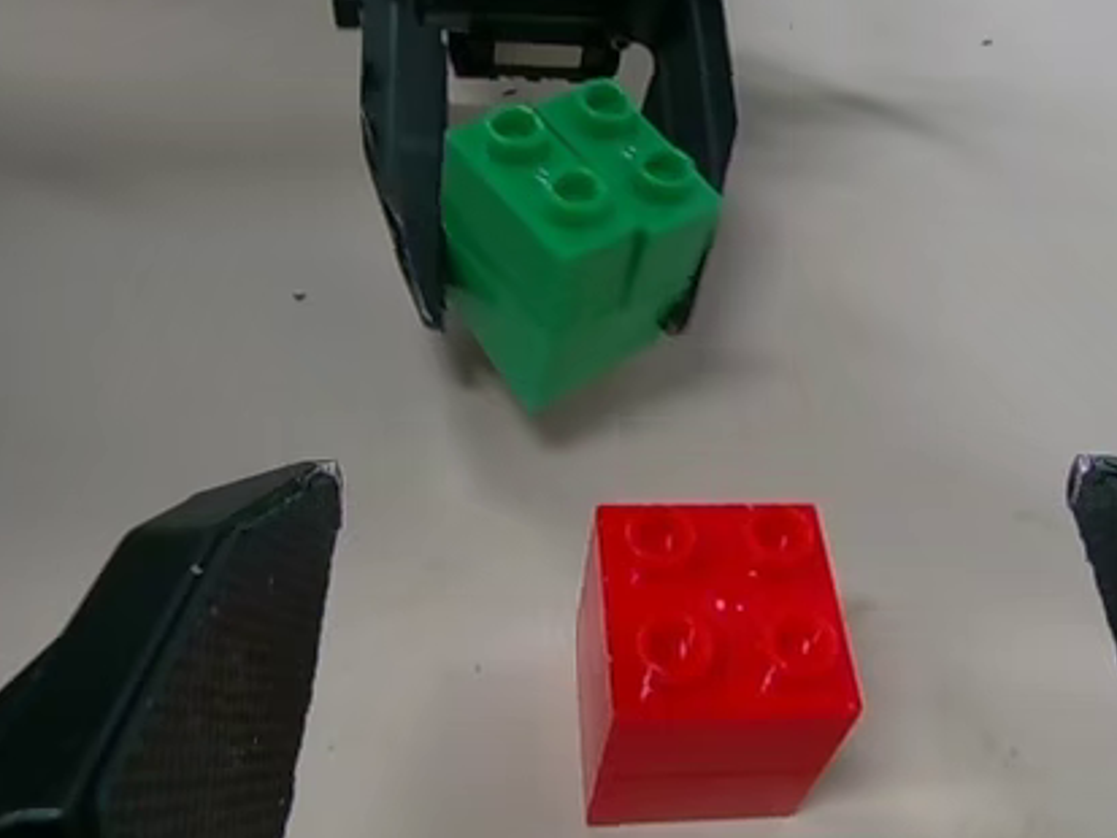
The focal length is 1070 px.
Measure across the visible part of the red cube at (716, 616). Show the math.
Actual size ~ 4.5 cm
Edge pixels: (711, 505), (726, 818)
Apparent size = sqrt((726 - 711)**2 + (818 - 505)**2) = 313 px
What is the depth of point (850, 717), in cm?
13.2
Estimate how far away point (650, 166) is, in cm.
17.4
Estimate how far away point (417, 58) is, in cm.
19.1
